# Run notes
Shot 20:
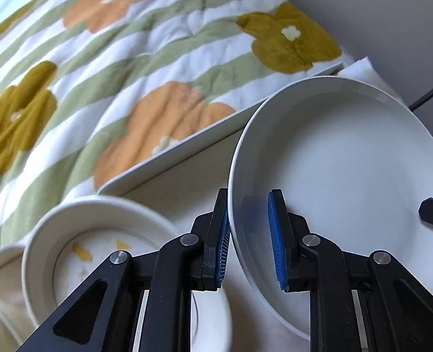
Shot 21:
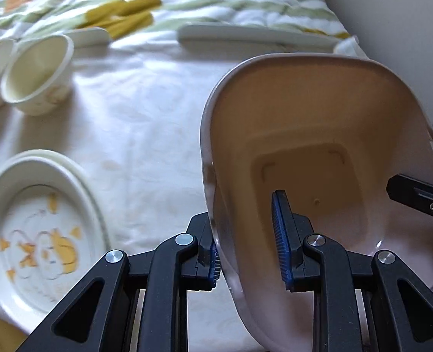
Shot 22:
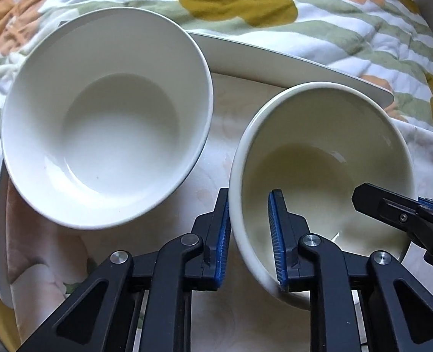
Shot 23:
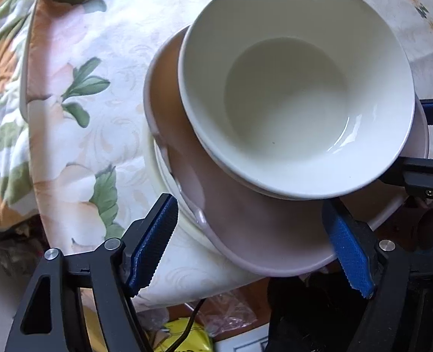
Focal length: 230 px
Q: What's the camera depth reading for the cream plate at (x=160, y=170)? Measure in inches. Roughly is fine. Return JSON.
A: {"value_in": 7}
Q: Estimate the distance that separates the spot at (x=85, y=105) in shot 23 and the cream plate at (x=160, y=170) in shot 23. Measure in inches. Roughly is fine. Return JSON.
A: {"value_in": 5}
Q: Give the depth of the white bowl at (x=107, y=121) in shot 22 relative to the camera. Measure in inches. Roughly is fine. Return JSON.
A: {"value_in": 6}
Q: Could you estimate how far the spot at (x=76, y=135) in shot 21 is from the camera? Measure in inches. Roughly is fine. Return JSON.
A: {"value_in": 10}
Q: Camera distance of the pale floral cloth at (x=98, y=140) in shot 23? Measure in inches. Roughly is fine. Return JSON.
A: {"value_in": 9}
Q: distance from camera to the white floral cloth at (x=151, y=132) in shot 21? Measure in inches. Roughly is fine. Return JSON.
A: {"value_in": 11}
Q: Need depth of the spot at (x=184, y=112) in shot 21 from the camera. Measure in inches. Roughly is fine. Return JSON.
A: {"value_in": 11}
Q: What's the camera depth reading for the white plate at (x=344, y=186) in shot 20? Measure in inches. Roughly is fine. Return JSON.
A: {"value_in": 5}
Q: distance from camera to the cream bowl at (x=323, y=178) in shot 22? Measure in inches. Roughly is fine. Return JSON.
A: {"value_in": 6}
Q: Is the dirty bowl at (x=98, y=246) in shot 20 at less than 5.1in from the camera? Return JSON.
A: {"value": false}
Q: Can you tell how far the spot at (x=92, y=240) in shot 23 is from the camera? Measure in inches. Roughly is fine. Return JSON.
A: {"value_in": 9}
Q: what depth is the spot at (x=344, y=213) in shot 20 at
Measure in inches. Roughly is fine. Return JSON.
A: {"value_in": 5}
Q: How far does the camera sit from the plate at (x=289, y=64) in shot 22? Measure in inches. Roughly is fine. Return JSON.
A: {"value_in": 6}
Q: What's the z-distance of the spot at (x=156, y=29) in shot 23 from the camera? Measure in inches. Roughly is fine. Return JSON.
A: {"value_in": 9}
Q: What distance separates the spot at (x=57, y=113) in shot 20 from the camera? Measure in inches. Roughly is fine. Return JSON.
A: {"value_in": 17}
